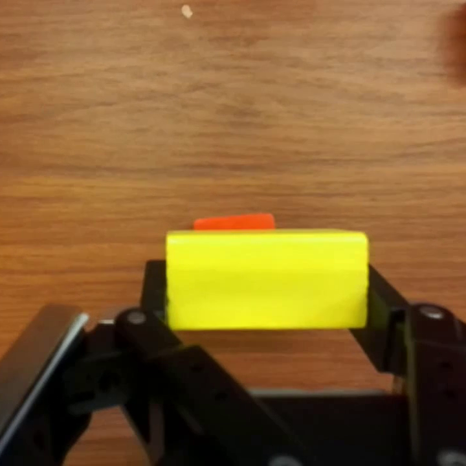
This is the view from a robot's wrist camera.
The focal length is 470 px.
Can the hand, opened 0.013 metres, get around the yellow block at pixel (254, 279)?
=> Nope
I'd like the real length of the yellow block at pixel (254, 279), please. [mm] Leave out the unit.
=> 60
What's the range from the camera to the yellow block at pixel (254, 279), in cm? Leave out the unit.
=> 14.2
